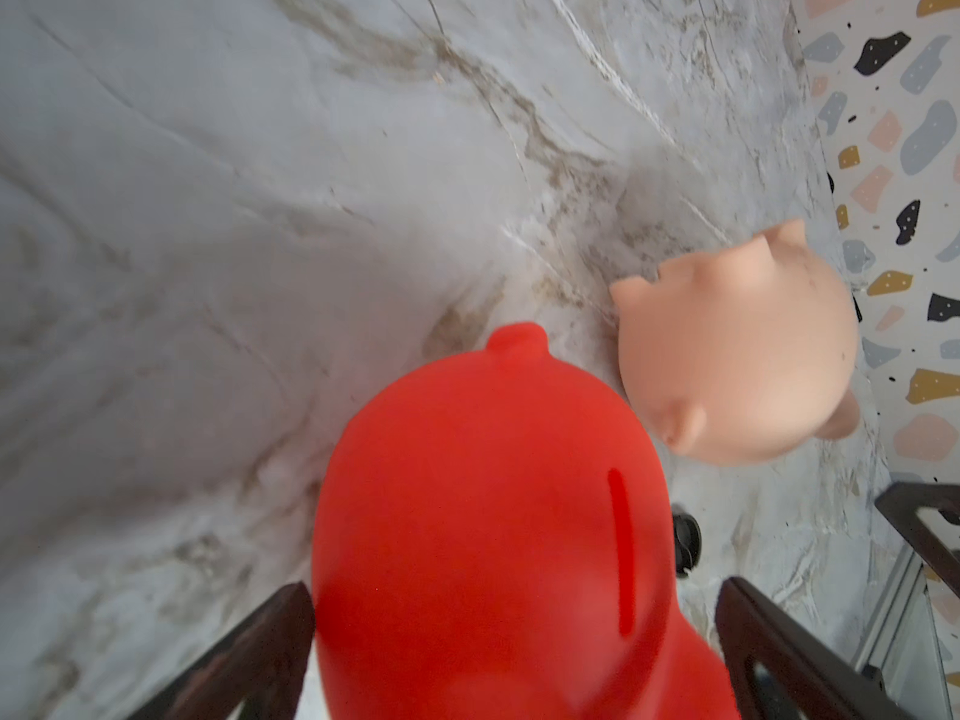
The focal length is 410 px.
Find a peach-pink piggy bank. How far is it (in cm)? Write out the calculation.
Location: (737, 338)
Edges: (709, 252), (775, 456)
Size in pixels = sqrt((775 - 709)^2 + (456 - 252)^2) = 214 px
Actual size ≈ 9.3 cm
Depth = focal length * actual size / size in pixels = 410 * 9.3 / 214 = 17.8 cm
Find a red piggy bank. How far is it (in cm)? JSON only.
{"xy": [433, 591], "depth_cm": 7.8}
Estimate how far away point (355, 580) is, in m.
0.08
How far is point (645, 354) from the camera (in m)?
0.19
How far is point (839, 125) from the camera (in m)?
0.47
